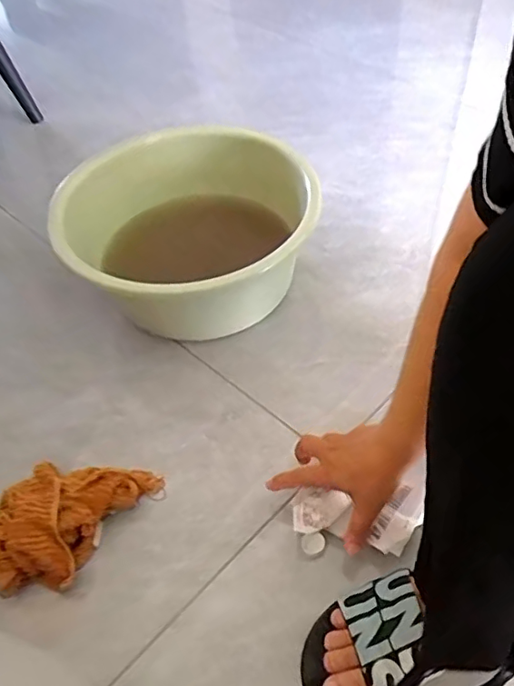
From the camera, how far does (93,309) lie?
0.876m

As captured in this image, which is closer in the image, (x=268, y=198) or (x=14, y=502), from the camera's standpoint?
(x=14, y=502)

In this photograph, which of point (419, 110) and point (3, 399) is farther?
point (419, 110)

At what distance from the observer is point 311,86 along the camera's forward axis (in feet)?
4.022

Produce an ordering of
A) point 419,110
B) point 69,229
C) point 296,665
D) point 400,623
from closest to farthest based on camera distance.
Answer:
point 400,623
point 296,665
point 69,229
point 419,110

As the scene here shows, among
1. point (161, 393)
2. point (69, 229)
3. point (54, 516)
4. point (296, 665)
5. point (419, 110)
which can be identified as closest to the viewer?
point (296, 665)

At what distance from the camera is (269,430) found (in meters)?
0.692

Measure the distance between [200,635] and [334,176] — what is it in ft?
2.564

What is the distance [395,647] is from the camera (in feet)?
1.486

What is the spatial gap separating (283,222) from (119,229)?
0.826ft

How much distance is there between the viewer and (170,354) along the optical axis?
2.584 ft

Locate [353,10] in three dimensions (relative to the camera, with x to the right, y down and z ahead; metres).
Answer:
(0.269, -0.886, 1.535)

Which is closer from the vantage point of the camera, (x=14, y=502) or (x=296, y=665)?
(x=296, y=665)

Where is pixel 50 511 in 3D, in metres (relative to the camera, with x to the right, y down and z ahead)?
(-0.217, 0.182, 0.605)

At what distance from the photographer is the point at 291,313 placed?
0.833m

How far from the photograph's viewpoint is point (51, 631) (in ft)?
1.831

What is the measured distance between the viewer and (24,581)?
1.929ft

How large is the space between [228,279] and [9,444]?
0.356 m

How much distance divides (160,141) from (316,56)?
604 mm

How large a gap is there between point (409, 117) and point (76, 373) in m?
0.831

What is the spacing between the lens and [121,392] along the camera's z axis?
755mm

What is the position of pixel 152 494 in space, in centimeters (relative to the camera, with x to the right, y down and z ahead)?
(-12.2, 18.3, 66.3)

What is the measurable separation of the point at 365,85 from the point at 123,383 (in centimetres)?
88.8
